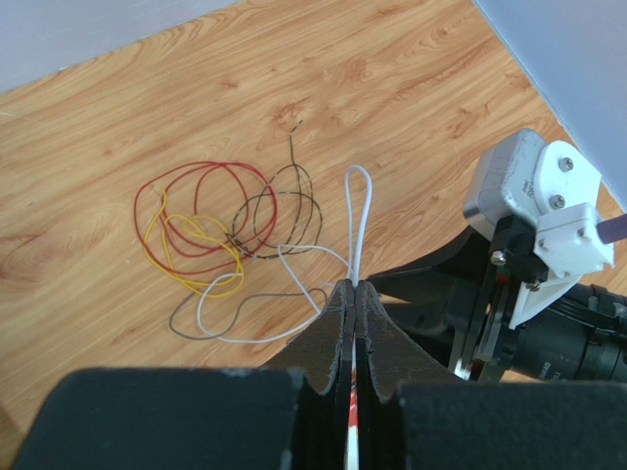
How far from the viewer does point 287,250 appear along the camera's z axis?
1.530 feet

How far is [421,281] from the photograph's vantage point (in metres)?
0.241

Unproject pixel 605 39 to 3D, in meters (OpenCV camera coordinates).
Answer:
(0.401, -0.270, 0.541)

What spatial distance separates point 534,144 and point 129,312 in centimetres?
38.4

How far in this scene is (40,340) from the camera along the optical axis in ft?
1.306

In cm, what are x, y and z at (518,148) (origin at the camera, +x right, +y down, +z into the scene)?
(7.9, -3.3, 15.5)

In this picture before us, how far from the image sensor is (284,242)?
0.468 meters

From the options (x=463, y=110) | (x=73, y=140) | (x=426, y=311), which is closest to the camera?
(x=426, y=311)

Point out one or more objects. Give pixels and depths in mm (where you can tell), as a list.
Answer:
- grey cable (280, 294)
- white cable (358, 211)
- wooden table (81, 127): 449 mm

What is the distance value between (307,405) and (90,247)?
438mm

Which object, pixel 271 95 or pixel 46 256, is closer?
pixel 46 256

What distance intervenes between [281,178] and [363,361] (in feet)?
1.365

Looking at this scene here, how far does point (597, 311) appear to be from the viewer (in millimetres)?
189

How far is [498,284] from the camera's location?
191 millimetres

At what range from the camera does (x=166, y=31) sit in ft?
1.622

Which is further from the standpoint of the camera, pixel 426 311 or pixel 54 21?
pixel 54 21

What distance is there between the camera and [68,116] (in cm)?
44.9

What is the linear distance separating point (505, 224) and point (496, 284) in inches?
1.89
